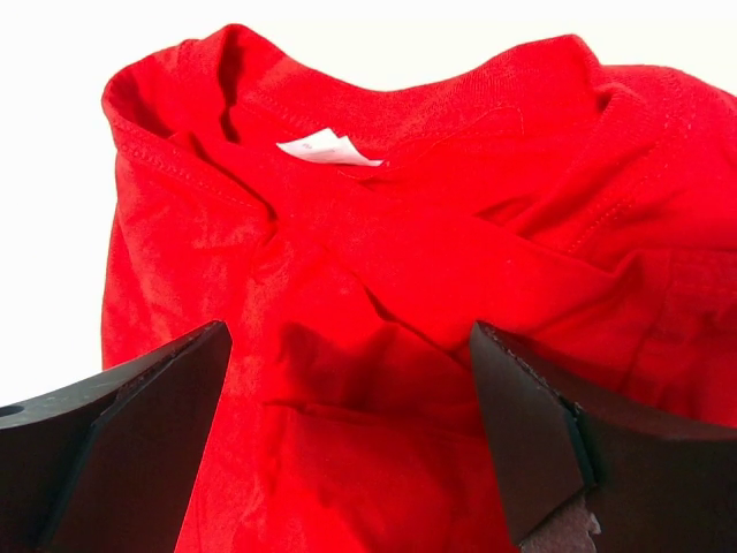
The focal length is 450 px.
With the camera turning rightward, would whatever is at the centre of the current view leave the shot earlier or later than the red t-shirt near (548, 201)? earlier
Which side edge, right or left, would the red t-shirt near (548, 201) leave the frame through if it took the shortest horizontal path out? right
